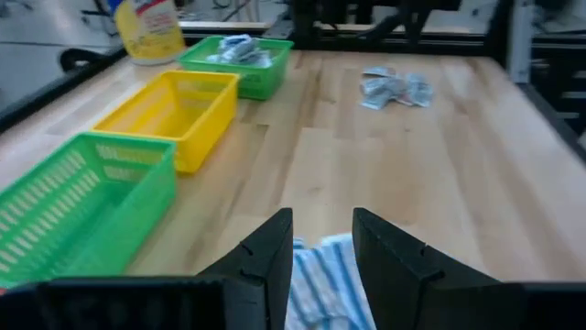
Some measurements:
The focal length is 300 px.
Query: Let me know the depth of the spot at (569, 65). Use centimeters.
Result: 53.1 cm.
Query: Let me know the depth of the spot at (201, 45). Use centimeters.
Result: 48.6 cm.
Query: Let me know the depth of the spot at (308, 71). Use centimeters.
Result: 52.2 cm.
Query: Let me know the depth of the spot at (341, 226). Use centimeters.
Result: 27.0 cm.
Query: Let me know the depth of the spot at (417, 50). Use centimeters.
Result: 57.2 cm.
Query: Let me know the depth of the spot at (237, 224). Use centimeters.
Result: 27.7 cm.
